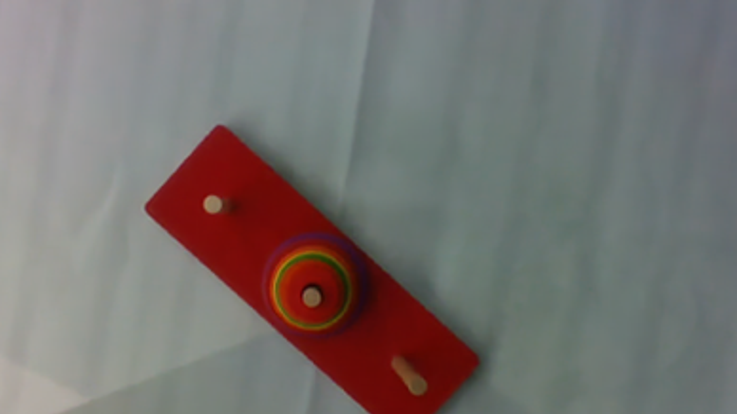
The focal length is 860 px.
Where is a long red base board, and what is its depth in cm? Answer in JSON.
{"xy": [234, 236], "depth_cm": 42.7}
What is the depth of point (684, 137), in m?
0.437
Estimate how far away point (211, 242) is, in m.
0.427
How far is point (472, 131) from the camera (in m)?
0.435
